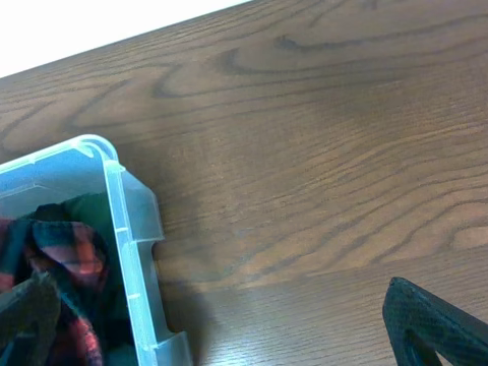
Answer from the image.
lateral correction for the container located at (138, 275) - Left
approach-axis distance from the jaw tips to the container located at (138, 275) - 0.135 m
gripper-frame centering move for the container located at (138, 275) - Left by 0.066 m; down by 0.105 m
